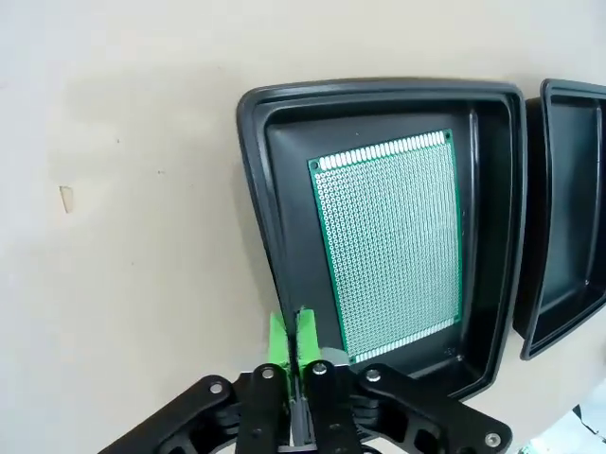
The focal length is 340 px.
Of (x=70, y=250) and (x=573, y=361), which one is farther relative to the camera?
(x=573, y=361)

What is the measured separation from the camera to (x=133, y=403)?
164 millimetres

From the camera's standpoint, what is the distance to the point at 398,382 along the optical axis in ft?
0.313

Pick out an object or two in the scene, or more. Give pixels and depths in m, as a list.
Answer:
- BCB [393,241]: 0.168 m

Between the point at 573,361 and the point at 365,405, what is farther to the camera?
the point at 573,361

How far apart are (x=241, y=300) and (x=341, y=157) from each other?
0.270 feet

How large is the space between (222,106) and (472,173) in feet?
0.443

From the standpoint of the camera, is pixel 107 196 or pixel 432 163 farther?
pixel 432 163

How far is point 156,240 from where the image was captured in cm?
14.6

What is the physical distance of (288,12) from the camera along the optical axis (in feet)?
0.434

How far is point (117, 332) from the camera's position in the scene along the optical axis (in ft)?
0.497

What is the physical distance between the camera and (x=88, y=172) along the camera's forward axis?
130mm

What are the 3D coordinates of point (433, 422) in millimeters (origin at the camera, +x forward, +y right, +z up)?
(78, 35, -51)

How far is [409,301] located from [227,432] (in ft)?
0.409

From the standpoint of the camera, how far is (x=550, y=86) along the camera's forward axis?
5.50 inches

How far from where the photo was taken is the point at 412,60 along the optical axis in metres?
0.151

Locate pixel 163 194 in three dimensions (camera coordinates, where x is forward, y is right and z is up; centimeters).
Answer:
(14.1, -6.1, 1.6)

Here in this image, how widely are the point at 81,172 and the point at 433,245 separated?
17.9cm
